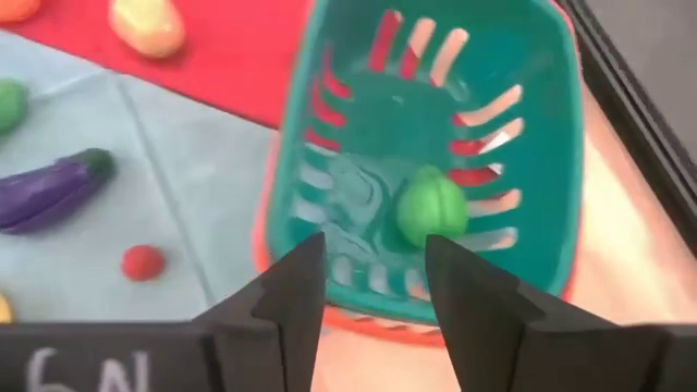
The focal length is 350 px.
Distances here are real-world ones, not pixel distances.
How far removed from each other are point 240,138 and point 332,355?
170 mm

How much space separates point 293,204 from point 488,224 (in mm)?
146

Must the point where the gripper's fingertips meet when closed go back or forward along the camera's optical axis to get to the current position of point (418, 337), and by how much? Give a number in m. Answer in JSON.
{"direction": "forward", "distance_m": 0.080}

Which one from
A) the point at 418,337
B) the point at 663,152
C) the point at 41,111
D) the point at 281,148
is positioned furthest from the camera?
the point at 663,152

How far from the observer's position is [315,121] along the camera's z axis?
27.2 cm

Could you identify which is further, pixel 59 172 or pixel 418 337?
pixel 59 172

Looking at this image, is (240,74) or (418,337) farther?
(240,74)

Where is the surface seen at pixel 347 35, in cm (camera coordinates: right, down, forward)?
(0.0, -11.9, 26.4)

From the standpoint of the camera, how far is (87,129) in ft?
0.820

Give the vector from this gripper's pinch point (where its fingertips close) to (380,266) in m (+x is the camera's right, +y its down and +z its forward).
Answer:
(0.014, 0.034, 0.147)

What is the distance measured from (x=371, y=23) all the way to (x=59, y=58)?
232 millimetres

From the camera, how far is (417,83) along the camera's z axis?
302mm

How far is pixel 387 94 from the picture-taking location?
0.295m

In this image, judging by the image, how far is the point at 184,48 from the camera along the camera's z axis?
27.2cm

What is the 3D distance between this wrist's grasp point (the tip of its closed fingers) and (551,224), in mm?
130

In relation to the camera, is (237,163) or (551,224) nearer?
(551,224)

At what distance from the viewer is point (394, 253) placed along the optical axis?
0.261 meters

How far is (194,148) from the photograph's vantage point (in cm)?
25.9

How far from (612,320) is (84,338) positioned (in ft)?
1.177

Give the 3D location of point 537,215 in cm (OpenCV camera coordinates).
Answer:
(11.1, 1.2, 20.4)

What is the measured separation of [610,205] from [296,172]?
0.951 ft

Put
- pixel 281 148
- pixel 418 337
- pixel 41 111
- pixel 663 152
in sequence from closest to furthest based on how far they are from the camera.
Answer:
pixel 281 148 < pixel 418 337 < pixel 41 111 < pixel 663 152

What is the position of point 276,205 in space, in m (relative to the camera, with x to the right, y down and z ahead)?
(-0.033, 0.005, 0.165)

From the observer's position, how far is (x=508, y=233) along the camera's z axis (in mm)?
225

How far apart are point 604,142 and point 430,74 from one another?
0.580 feet

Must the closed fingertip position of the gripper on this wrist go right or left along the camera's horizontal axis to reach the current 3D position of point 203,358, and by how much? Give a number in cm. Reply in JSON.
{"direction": "left", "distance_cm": 2.5}

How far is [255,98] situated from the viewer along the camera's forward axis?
273 mm
